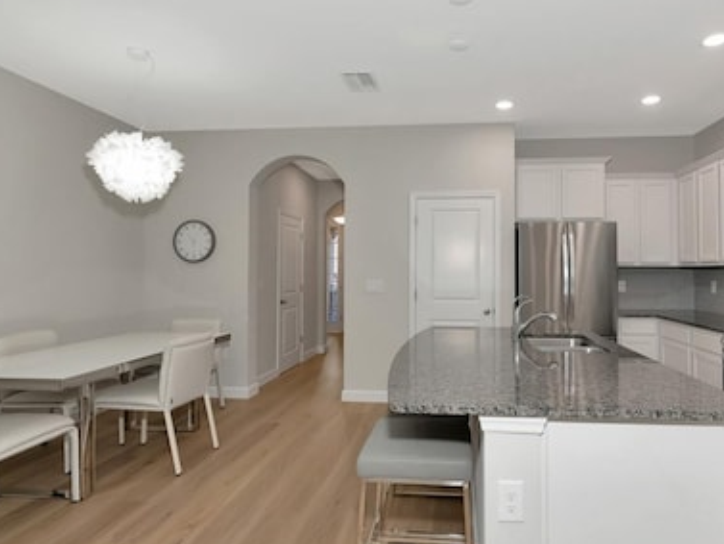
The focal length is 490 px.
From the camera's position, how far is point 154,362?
3.71 meters

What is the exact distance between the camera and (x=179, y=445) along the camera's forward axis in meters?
3.91

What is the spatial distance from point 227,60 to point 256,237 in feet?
7.28

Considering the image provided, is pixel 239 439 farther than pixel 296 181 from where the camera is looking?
No

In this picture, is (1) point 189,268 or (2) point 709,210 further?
(1) point 189,268

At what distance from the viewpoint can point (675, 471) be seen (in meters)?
1.37

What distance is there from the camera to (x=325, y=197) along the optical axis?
8308mm

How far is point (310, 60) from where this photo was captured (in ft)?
11.3

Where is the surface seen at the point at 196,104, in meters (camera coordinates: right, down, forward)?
(-1.42, -1.48, 4.51)

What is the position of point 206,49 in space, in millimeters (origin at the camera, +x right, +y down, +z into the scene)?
(-995, -1473, 3355)

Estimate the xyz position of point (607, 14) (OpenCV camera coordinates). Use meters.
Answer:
(1.41, -1.46, 2.60)

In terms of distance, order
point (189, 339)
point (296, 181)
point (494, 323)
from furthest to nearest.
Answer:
point (296, 181), point (494, 323), point (189, 339)

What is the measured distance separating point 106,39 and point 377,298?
9.77 ft

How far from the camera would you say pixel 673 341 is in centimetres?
402

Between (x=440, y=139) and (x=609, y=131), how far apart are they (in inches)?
71.1

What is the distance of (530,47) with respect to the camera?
3.03 metres

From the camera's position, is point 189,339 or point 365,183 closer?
point 189,339

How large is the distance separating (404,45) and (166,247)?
135 inches

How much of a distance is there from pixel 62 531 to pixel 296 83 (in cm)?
320

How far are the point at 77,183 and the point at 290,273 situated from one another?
272 cm

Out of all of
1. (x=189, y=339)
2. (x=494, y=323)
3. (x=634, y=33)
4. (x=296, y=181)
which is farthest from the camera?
(x=296, y=181)

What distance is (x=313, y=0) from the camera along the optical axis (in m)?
2.67

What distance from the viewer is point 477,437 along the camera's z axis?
1.98 m
